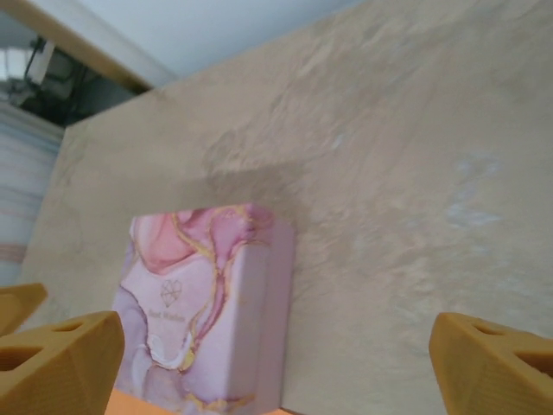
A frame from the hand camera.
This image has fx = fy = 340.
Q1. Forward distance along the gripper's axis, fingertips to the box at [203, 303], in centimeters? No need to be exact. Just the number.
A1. 12

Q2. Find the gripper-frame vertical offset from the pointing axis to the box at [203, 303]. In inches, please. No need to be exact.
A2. down by 4

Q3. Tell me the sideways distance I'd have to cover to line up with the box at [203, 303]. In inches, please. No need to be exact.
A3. left by 2

